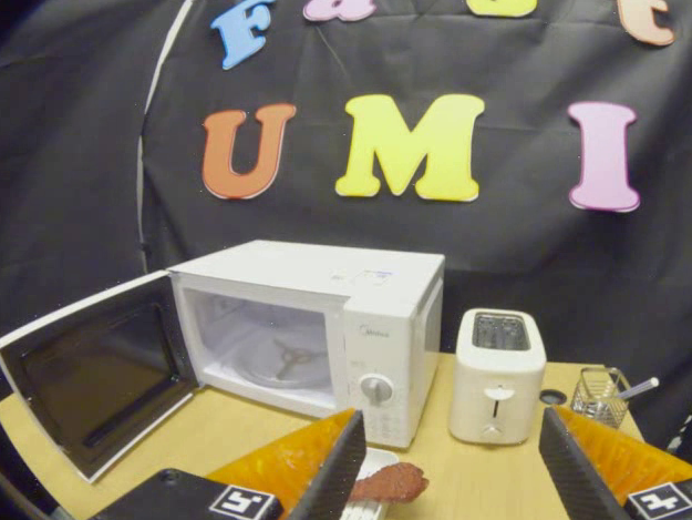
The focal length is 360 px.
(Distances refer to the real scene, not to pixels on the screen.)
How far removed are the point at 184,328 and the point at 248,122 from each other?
0.637 metres

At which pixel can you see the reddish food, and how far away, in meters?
[389, 482], 0.301 meters

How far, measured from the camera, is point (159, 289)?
54.5cm

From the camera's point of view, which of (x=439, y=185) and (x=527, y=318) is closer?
(x=527, y=318)

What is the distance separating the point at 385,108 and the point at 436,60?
199 mm

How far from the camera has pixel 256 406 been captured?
57.8cm

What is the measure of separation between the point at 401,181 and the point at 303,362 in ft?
1.699

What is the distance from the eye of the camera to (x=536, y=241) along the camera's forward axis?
726 mm

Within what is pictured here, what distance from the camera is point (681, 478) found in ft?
0.145

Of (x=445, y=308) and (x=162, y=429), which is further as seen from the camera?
(x=445, y=308)

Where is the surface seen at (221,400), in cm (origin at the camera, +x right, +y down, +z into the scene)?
(-24.8, 28.5, 59.4)

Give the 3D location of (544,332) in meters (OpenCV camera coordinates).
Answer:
(0.476, 0.201, 0.752)

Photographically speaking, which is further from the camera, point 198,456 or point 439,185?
point 439,185

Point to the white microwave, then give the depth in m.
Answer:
(330, 335), 0.476 m

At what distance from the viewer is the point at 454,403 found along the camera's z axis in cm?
46.0

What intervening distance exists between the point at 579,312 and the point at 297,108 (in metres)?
0.937

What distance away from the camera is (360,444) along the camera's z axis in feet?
0.418

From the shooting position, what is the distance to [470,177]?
775 millimetres

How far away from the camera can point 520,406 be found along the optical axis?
40.9cm
